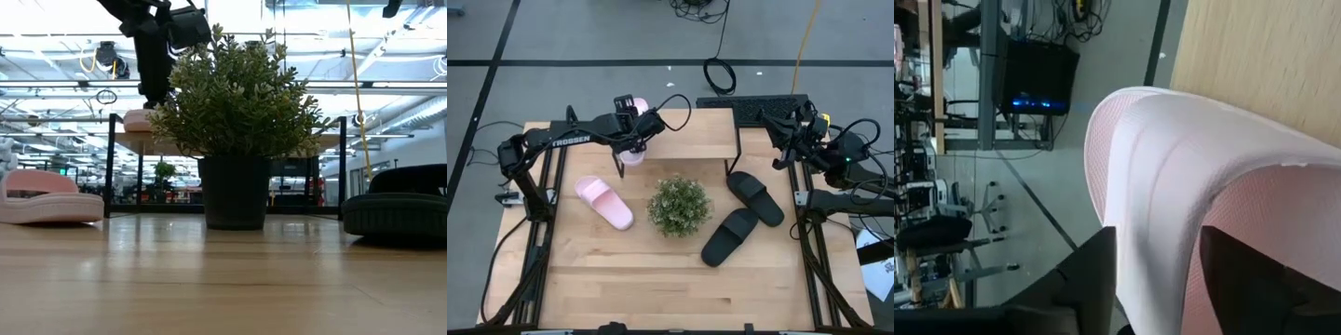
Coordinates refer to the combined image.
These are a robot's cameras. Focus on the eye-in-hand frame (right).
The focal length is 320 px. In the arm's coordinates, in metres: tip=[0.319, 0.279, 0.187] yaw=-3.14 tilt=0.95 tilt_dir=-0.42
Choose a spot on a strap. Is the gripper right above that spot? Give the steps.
Strap: pixel (1153, 198)
Spot straight below the gripper: (1155, 237)
Gap right in the picture ≈ -0.001 m
Gap up in the picture ≈ 0.013 m
Picture right, in the arm's axes = (cos(yaw), sin(yaw)) = (cos(-3.14), sin(-3.14)) = (-1.000, -0.002)
Picture up, in the arm's axes = (-sin(yaw), cos(yaw)) = (0.002, -1.000)
Move = gap right · picture right + gap up · picture up = -0.001 · (-1.000, -0.002) + 0.013 · (0.002, -1.000) = (0.001, -0.013) m
Goal = tip + move = (0.319, 0.279) + (0.001, -0.013) = (0.320, 0.266) m
Length of the move = √(0.001² + (-0.013)²) = 0.013 m
Lined up (within 0.02 m)? 0.013 < 0.02, so yes
